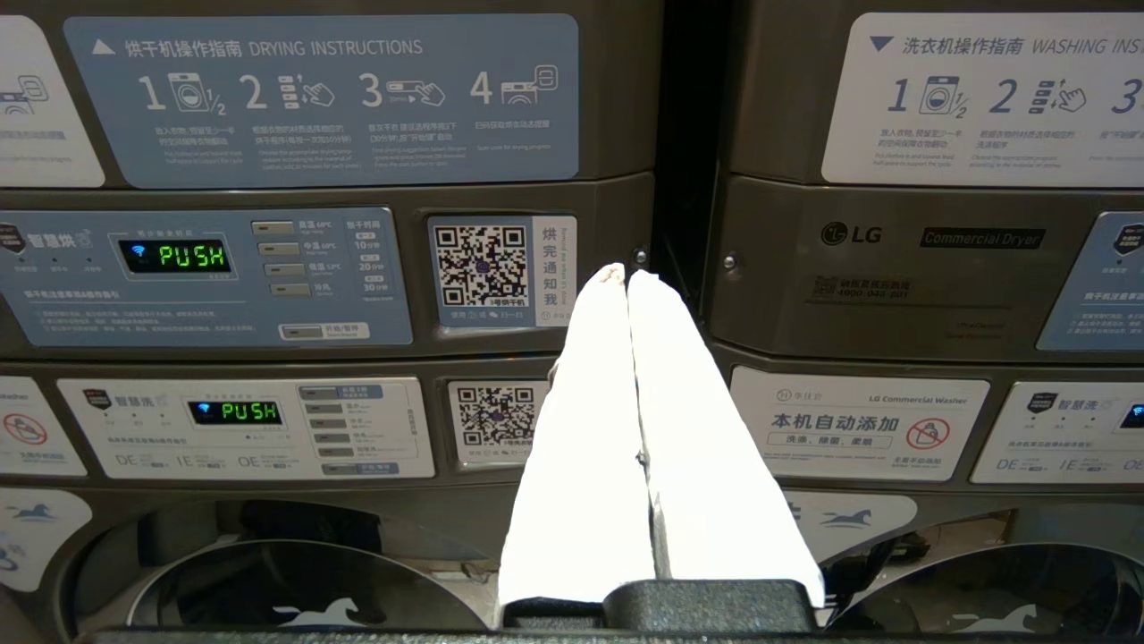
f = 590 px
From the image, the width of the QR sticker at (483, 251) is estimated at 6.3 cm.
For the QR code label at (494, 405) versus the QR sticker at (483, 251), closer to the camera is the QR sticker.
